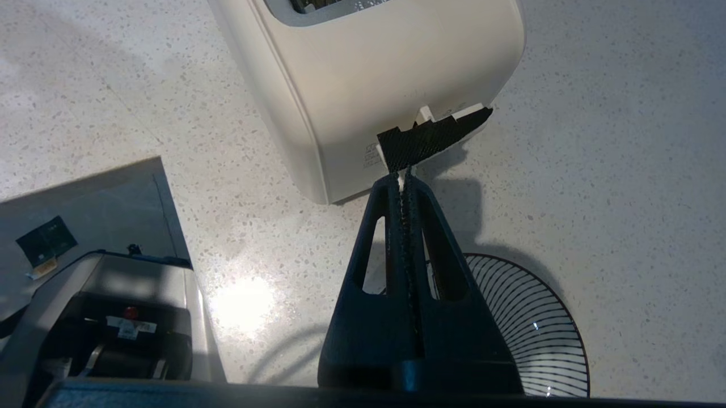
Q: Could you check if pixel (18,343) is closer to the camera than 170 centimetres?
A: yes
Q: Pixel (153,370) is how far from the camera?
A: 85 centimetres
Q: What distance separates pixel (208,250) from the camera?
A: 29 centimetres
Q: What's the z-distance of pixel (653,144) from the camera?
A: 34 centimetres
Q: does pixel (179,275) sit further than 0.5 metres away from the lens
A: yes
